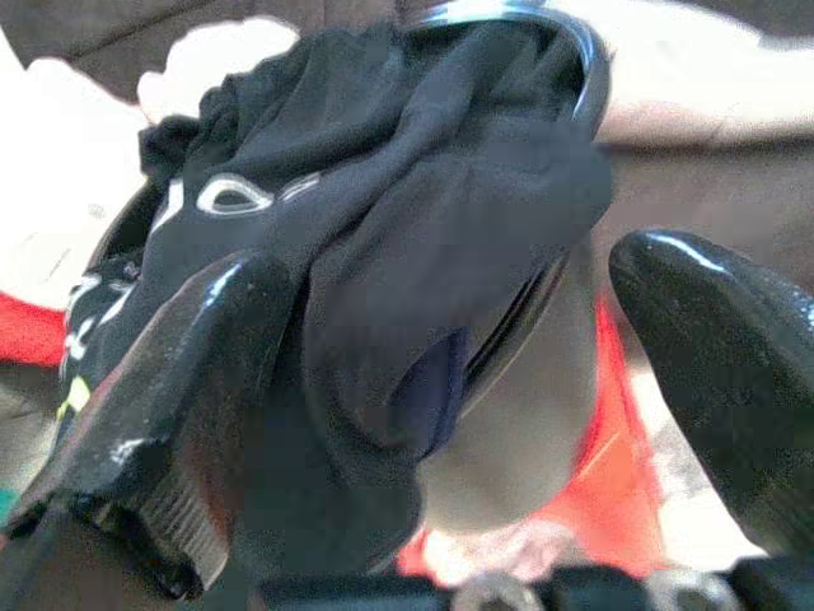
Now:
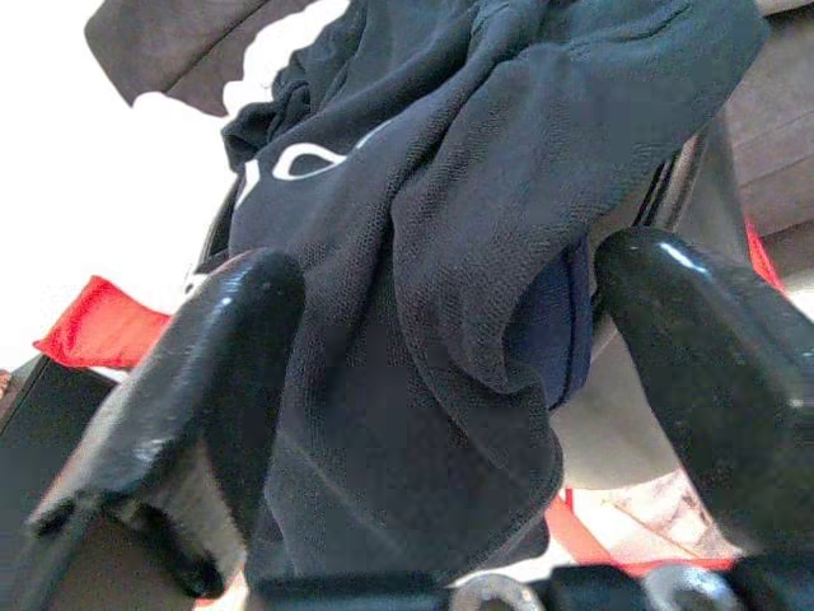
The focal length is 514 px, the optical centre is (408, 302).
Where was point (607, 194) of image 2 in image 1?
[505, 292]
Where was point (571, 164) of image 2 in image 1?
[483, 262]
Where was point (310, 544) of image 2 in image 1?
hidden
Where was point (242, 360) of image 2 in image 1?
on the gripper
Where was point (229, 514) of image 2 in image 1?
on the gripper
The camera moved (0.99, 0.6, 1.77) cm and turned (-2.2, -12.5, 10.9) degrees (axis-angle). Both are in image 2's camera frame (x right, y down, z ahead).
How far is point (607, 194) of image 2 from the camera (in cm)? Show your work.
Same point in image 1: (505, 292)
Lens distortion: small
Corrected for the turn = (505, 292) rotated by (2.2, 12.5, -10.9) degrees = (622, 240)
Disparity in y = 240 - 194 = 46 px
Pixels from centre = 240 - 302 = -62 px
Depth = (focal length * move down - pixels from centre * move ahead) / disparity = (514 * 0.6 - (-62) * 1.77) / 46 = (308.4 - (-109.74)) / 46 = 418.14 / 46 = 9.1 cm
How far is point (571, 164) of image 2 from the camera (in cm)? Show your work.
Same point in image 1: (483, 262)
Lens distortion: small
Corrected for the turn = (483, 262) rotated by (2.2, 12.5, -10.9) degrees = (591, 214)
Disparity in y = 214 - 164 = 50 px
Pixels from centre = 214 - 302 = -88 px
Depth = (focal length * move down - pixels from centre * move ahead) / disparity = (514 * 0.6 - (-88) * 1.77) / 50 = (308.4 - (-155.76)) / 50 = 464.16 / 50 = 9.3 cm
